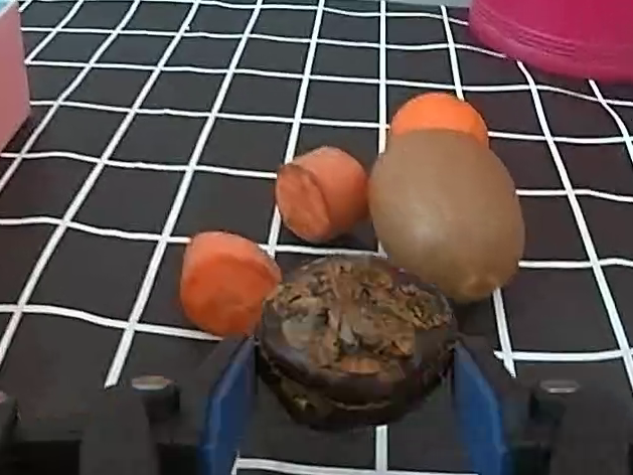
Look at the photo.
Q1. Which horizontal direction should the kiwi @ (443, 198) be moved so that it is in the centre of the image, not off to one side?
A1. Left

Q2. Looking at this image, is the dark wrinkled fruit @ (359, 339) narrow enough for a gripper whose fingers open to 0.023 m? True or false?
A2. False

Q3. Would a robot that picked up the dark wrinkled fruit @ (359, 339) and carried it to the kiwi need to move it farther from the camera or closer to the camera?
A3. Farther

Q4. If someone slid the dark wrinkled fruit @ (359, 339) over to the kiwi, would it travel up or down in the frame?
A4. Up

